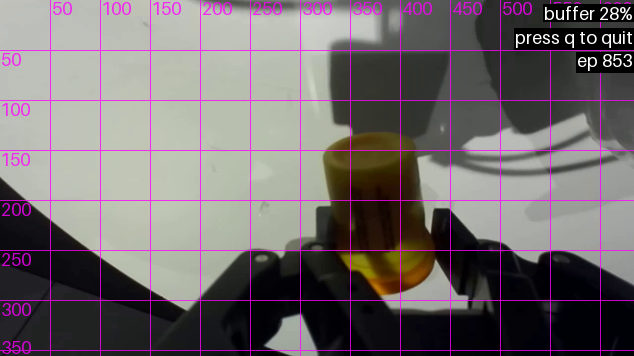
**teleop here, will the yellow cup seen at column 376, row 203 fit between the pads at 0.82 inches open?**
no

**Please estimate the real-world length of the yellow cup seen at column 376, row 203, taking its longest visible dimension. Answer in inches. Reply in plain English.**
3 inches or so.

